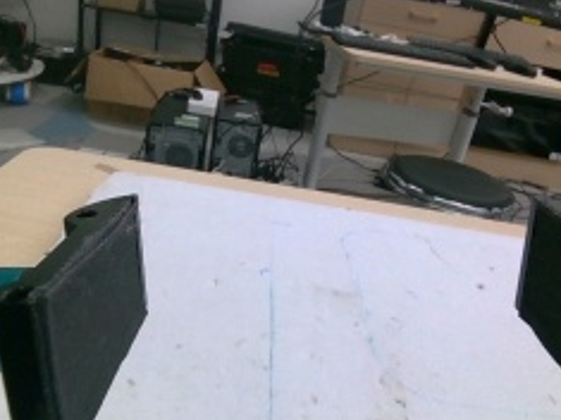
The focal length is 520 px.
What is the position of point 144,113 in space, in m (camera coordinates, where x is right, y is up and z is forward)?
(-0.654, 0.466, 2.491)

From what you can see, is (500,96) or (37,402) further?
(500,96)

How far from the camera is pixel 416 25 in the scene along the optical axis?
8.122ft

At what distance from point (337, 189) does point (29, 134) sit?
132.3cm

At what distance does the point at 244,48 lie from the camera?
2.754m

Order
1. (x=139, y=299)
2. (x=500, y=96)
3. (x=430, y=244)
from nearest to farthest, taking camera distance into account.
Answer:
(x=139, y=299)
(x=430, y=244)
(x=500, y=96)

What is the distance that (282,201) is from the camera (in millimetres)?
422

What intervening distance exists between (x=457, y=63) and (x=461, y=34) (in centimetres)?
107.2

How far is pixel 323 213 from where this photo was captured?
1.368 ft

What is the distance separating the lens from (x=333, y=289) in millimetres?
319

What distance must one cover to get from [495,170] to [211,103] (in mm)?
1790

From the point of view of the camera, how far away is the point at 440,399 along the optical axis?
0.248 metres

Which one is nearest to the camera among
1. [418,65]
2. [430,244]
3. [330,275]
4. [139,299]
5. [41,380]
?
[41,380]

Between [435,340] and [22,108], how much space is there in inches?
102.29

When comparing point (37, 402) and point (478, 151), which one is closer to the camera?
point (37, 402)

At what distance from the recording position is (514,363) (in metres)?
0.283

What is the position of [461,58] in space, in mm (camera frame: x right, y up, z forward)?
(577, 482, 1636)

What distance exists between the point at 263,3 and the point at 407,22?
0.911m

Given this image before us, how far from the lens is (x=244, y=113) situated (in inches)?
70.44

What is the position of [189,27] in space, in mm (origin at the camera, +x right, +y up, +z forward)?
(-522, 1052, 2968)

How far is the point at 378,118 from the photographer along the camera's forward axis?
6.573ft

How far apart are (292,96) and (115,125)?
3.078 ft

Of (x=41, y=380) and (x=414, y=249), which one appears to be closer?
(x=41, y=380)
